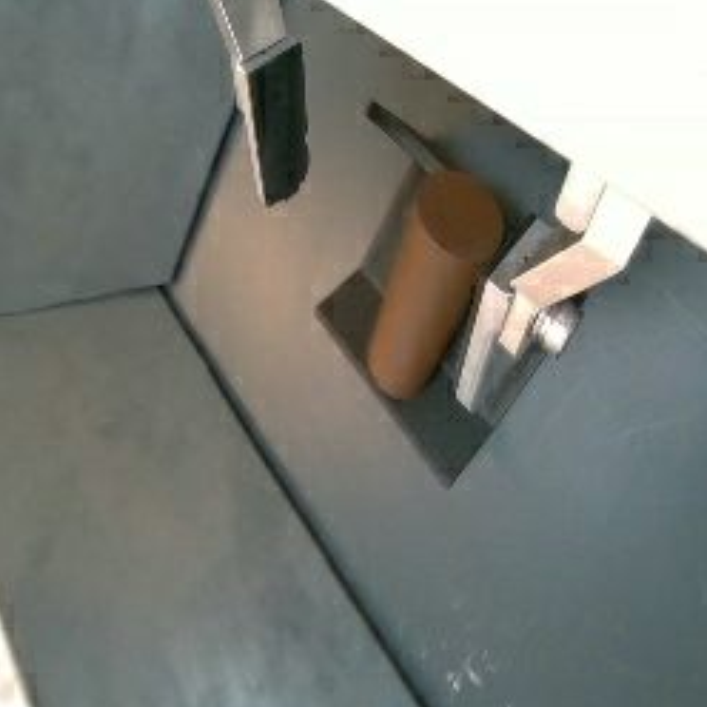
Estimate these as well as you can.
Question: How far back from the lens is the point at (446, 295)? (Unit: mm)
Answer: 201 mm.

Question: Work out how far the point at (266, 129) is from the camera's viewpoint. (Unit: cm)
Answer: 14.7 cm.

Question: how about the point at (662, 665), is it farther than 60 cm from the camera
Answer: No.

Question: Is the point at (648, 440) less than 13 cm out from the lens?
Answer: No.

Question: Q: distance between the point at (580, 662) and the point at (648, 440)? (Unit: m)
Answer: 0.108 m.

